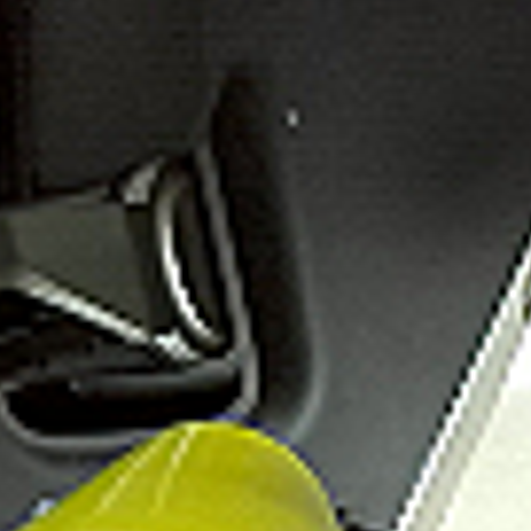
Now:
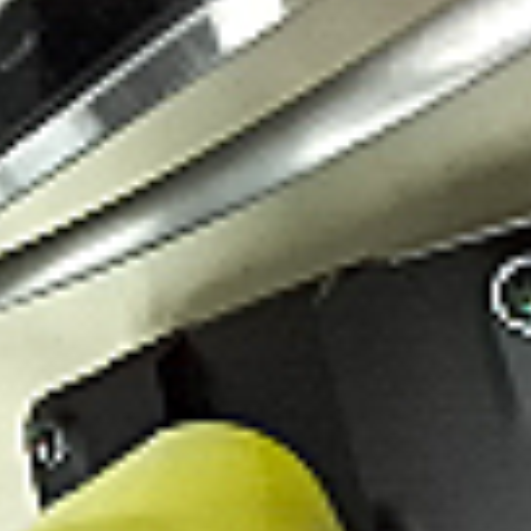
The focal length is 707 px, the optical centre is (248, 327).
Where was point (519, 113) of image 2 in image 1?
out of view
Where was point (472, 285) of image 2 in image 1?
out of view
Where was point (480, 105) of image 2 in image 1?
out of view
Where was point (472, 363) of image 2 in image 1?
out of view
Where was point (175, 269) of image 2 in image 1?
out of view
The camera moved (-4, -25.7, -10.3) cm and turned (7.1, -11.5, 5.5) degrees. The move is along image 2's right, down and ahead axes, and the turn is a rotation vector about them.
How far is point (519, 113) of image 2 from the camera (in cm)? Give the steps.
Match in image 1: out of view, so can't triangulate
Depth ≈ 73.7 cm
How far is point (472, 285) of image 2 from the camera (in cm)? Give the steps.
Match in image 1: out of view, so can't triangulate
Depth ≈ 51.8 cm
